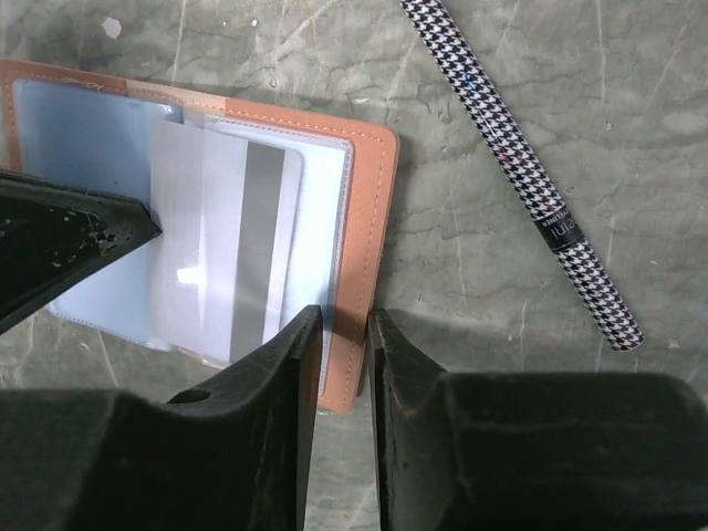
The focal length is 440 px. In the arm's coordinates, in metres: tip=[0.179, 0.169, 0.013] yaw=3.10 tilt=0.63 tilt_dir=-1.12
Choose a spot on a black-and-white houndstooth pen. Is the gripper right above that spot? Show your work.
Black-and-white houndstooth pen: pixel (458, 72)
Where the gripper would land: (353, 311)
Gap right in the picture ≈ 0.030 m
Gap up in the picture ≈ 0.075 m
Picture right, in the arm's axes = (cos(yaw), sin(yaw)) = (cos(3.10), sin(3.10)) = (-0.999, 0.042)
Picture up, in the arm's axes = (-sin(yaw), cos(yaw)) = (-0.042, -0.999)
Move = gap right × picture right + gap up × picture up = 0.030 × (-0.999, 0.042) + 0.075 × (-0.042, -0.999) = (-0.033, -0.074) m
Goal = tip + move = (0.179, 0.169) + (-0.033, -0.074) = (0.146, 0.095) m
Distance to move = √((-0.033)² + (-0.074)²) = 0.081 m
Lined up (within 0.02 m)? 0.081 ≥ 0.02, so no
